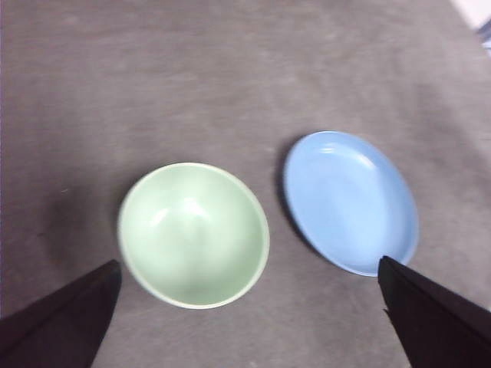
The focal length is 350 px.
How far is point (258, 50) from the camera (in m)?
0.540
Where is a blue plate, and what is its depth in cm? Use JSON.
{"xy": [350, 199], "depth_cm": 47.8}
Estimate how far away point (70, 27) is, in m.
0.417
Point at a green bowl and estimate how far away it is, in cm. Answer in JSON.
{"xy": [193, 234], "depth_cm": 37.0}
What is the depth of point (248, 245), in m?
0.359
